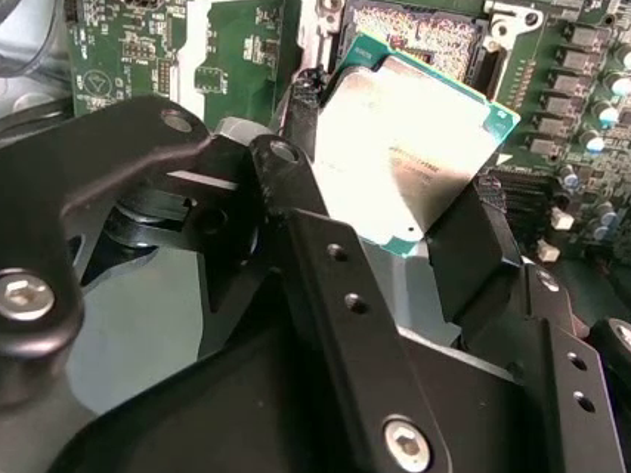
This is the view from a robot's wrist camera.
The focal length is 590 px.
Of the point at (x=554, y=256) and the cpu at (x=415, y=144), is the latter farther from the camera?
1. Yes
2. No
2
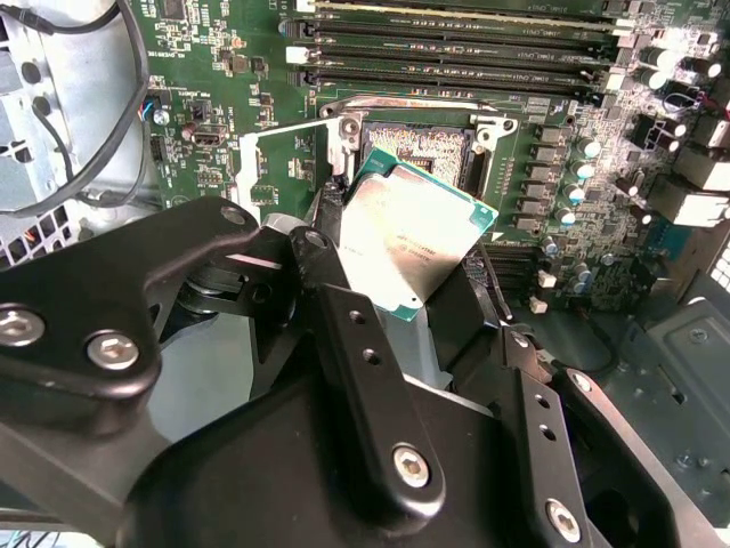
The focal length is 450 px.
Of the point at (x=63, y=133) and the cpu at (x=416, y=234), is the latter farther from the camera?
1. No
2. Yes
1
